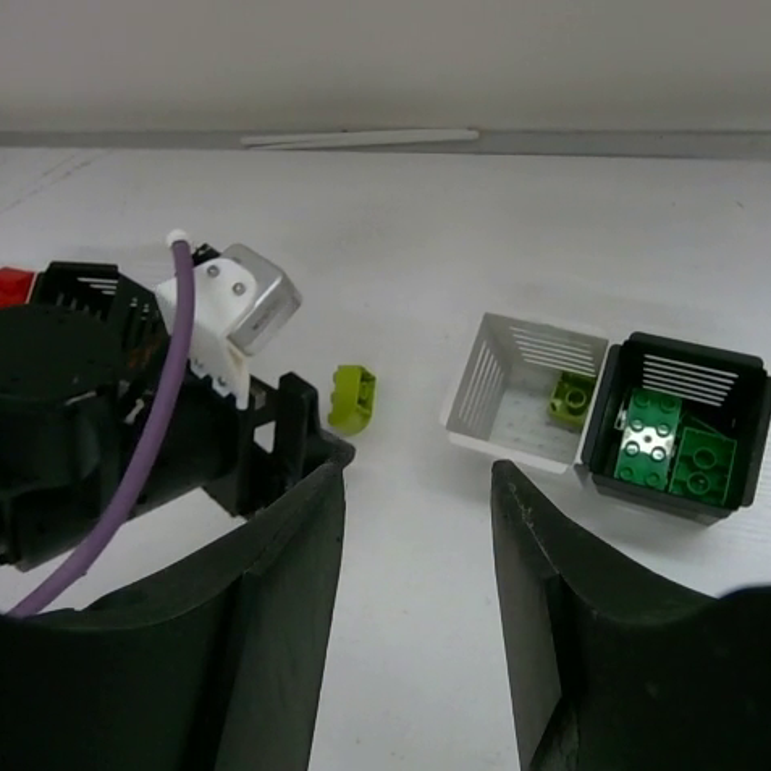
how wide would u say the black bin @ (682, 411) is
86 millimeters
